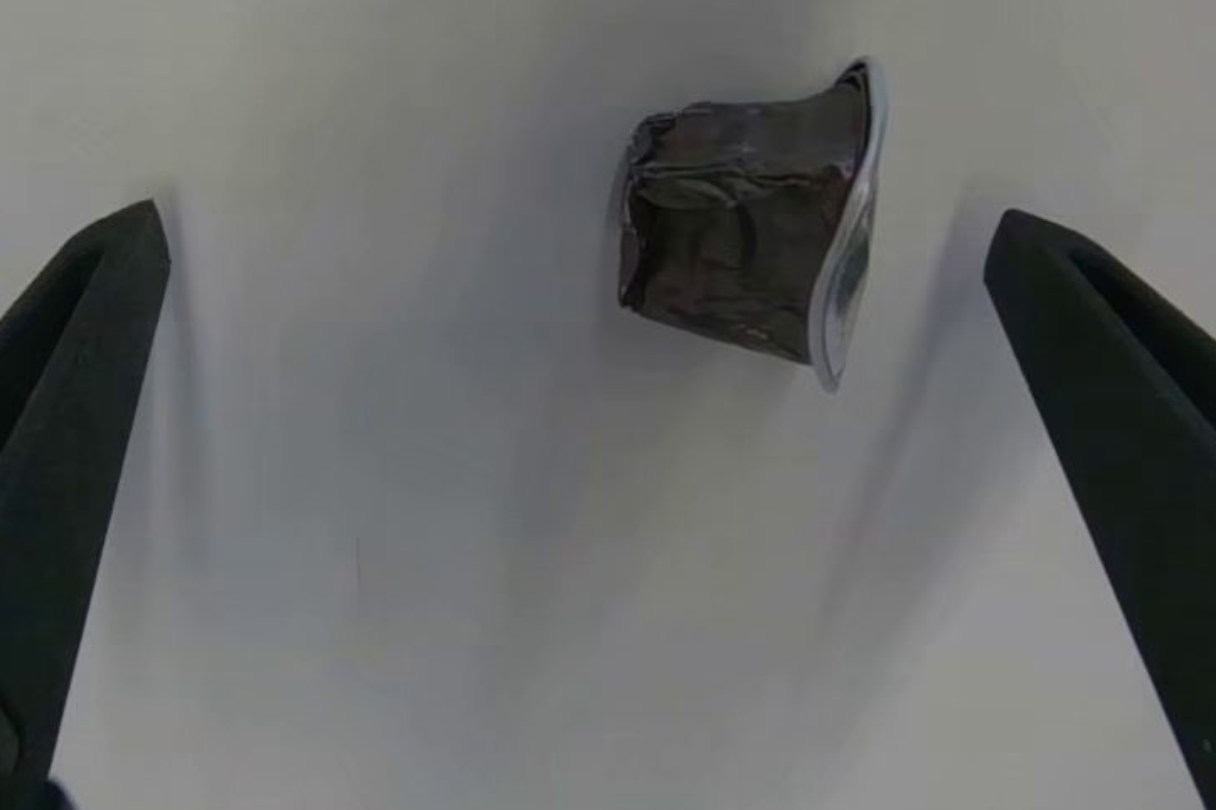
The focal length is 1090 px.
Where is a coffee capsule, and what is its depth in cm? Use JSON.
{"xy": [748, 221], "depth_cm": 11.4}
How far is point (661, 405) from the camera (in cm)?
14.9
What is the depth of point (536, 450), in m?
0.153
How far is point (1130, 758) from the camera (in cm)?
19.6
